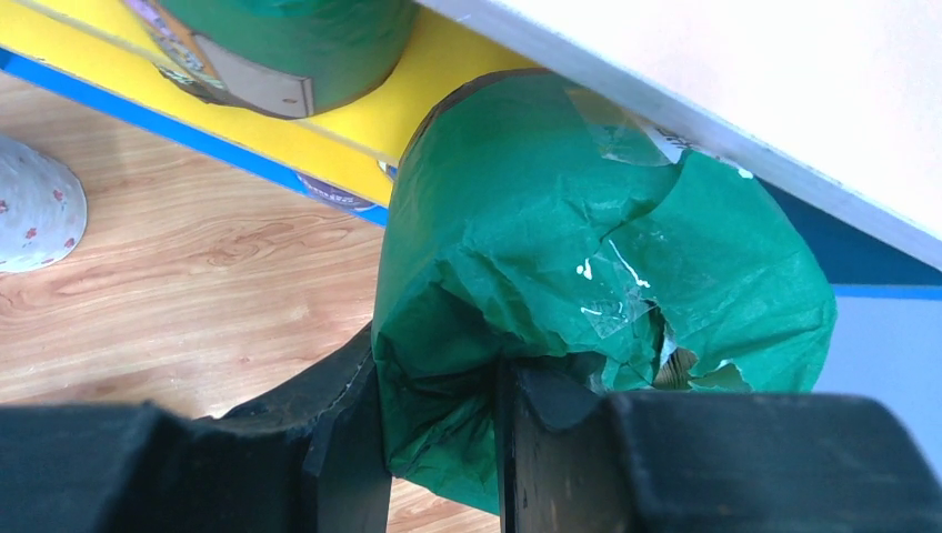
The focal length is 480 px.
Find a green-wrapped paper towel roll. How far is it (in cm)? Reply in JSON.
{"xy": [590, 250], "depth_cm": 9.4}
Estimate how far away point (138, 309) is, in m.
0.429
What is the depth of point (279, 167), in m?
0.451
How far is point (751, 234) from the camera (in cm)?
9.7
